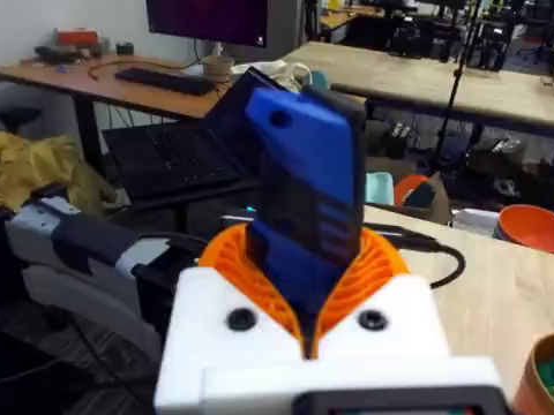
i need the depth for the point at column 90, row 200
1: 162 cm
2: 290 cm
1: 162 cm
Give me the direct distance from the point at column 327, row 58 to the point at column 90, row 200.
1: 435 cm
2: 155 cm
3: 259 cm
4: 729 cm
2: 155 cm
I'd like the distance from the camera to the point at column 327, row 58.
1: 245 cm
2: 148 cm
1: 245 cm
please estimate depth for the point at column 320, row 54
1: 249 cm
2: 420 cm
1: 249 cm
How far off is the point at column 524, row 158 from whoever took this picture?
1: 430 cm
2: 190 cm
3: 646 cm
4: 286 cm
4: 286 cm
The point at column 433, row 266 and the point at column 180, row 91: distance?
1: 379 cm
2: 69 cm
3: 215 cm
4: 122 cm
4: 122 cm
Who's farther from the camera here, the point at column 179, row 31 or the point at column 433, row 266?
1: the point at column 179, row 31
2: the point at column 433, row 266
1: the point at column 179, row 31
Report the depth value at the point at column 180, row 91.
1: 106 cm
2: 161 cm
2: 161 cm
